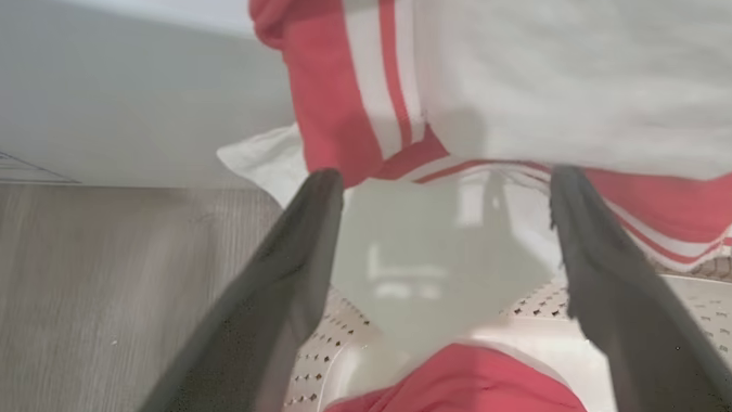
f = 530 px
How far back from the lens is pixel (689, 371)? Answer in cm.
6.1 centimeters
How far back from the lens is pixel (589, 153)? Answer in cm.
11.8 centimeters
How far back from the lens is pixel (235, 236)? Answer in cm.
42.0 centimeters
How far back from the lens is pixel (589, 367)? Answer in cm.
36.5 centimeters
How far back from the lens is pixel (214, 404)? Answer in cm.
7.0 centimeters
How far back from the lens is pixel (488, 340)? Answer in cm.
36.4 centimeters
